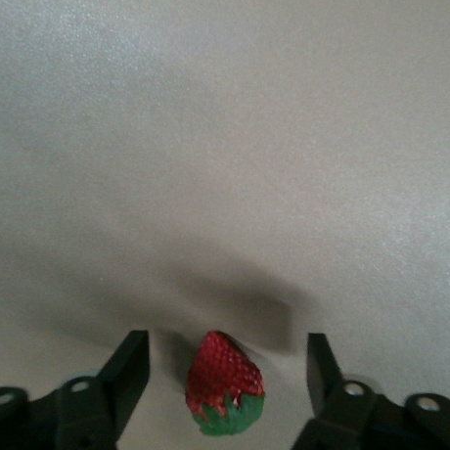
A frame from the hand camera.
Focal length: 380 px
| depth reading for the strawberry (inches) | 5.5 |
